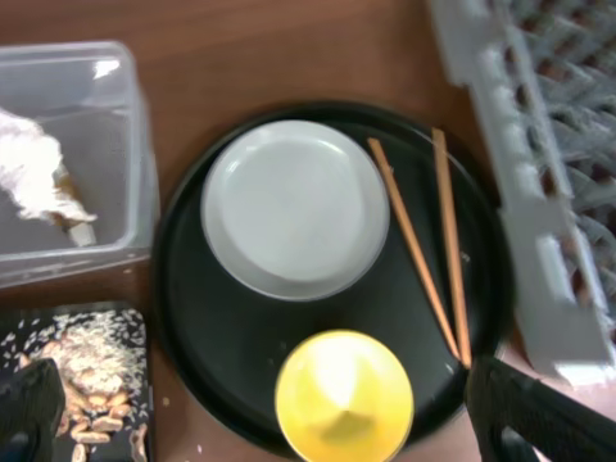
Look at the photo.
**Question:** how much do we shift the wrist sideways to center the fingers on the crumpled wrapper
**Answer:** Roughly 242 mm to the left.

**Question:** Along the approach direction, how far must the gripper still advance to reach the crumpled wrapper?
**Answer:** It's 330 mm.

